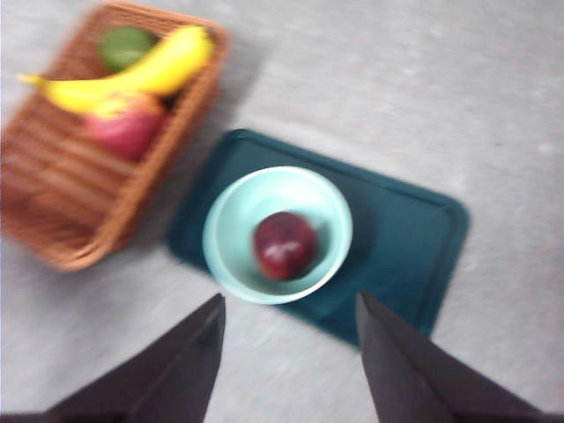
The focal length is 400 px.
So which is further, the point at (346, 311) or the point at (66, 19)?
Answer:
The point at (66, 19)
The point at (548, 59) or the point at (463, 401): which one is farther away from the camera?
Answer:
The point at (548, 59)
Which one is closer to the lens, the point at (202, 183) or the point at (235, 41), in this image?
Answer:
The point at (202, 183)
